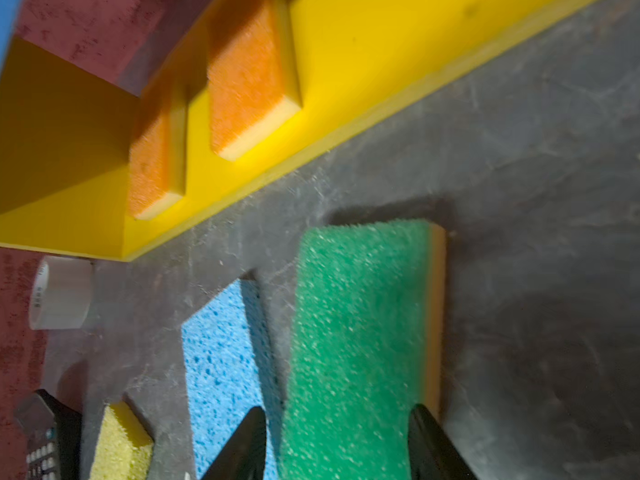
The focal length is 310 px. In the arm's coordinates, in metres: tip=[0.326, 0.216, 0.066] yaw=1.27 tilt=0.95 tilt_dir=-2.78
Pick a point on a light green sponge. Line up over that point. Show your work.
Light green sponge: pixel (355, 361)
Spot straight below the gripper: (381, 403)
Gap right in the picture: about -0.011 m
Gap up in the picture: about 0.014 m
Picture right, in the arm's axes = (cos(yaw), sin(yaw)) = (cos(1.27), sin(1.27)) = (0.296, 0.955)
Picture up, in the arm's axes = (-sin(yaw), cos(yaw)) = (-0.955, 0.296)
Move = gap right * picture right + gap up * picture up = -0.011 * (0.296, 0.955) + 0.014 * (-0.955, 0.296) = (-0.017, -0.006) m
New position = tip + move = (0.326, 0.216) + (-0.017, -0.006) = (0.309, 0.210) m
Distance to move = sqrt((-0.017)^2 + (-0.006)^2) = 0.018 m
Lined up to begin with (within 0.02 m)? 0.018 < 0.02, so yes
